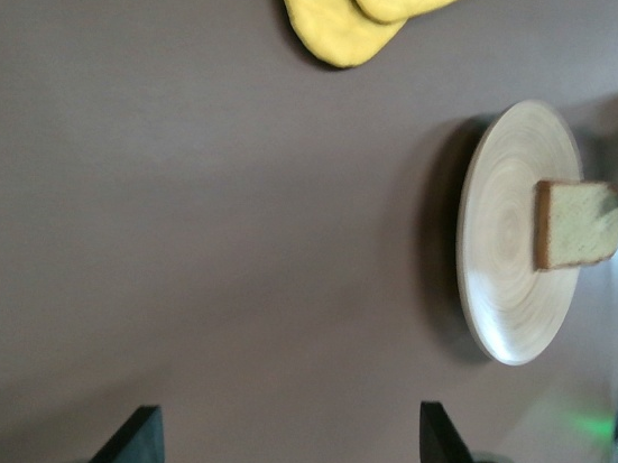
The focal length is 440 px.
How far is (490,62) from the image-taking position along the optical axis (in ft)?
1.642

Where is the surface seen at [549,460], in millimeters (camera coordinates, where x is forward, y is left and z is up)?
(646, -373, -355)

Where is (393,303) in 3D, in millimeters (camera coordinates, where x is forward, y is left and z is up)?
(408, -80, -68)

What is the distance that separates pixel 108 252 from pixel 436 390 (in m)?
0.362

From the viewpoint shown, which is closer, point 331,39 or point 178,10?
point 178,10

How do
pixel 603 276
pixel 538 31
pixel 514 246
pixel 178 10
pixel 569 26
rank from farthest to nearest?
pixel 603 276, pixel 569 26, pixel 538 31, pixel 514 246, pixel 178 10

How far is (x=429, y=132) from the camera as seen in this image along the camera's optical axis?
434 millimetres

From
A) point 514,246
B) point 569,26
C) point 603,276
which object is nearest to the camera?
point 514,246

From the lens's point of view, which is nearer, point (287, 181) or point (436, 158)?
point (287, 181)

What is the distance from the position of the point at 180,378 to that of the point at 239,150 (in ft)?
0.516

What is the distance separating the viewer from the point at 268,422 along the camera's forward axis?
12.76 inches

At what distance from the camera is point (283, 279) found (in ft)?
1.082

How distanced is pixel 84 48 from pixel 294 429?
29.7 cm

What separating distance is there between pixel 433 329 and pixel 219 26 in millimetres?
342

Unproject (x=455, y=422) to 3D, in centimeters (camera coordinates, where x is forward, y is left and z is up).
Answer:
(48.2, -16.8, -21.8)

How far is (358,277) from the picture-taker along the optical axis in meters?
0.378

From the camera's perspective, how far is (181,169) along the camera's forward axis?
279mm

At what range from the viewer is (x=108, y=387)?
25.4 centimetres

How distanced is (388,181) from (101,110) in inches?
9.53

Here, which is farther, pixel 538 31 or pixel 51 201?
pixel 538 31

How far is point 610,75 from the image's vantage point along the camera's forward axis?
2.437 ft

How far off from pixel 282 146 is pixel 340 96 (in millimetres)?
74

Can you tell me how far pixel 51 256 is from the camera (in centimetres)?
23.6
